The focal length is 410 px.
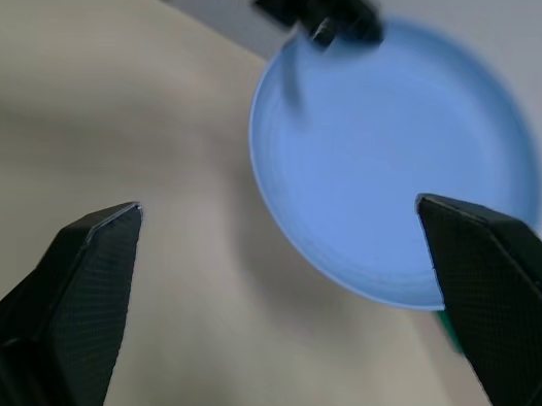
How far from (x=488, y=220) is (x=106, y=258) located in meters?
0.07

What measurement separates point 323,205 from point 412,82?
121 millimetres

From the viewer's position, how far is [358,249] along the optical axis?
0.884 ft

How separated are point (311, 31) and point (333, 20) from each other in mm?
15

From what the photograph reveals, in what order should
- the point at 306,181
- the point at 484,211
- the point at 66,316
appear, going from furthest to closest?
the point at 306,181 > the point at 484,211 > the point at 66,316

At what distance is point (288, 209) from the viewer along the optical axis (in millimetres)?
268

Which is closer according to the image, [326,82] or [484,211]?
[484,211]

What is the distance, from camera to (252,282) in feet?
1.11

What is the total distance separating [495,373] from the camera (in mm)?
76

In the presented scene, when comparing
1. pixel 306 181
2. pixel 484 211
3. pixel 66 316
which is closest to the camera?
pixel 66 316

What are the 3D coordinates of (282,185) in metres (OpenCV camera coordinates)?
(0.007, -0.011, 0.274)

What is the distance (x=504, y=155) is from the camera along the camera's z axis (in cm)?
30.5

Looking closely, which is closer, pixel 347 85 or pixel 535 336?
pixel 535 336

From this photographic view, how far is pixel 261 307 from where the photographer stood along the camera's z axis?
32.9 centimetres

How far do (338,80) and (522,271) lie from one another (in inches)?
9.93

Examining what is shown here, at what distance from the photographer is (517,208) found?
29.5 centimetres

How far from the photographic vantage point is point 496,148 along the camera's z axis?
1.007 ft

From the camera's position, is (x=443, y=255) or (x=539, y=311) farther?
(x=443, y=255)

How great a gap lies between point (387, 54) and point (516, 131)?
4.24 inches

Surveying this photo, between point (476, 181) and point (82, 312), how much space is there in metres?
0.30

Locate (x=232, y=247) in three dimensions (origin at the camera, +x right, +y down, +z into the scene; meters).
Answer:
(-0.033, 0.038, 0.345)

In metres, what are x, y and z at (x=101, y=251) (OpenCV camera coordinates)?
(-0.031, 0.009, 0.073)

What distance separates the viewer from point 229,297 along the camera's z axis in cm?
31.5
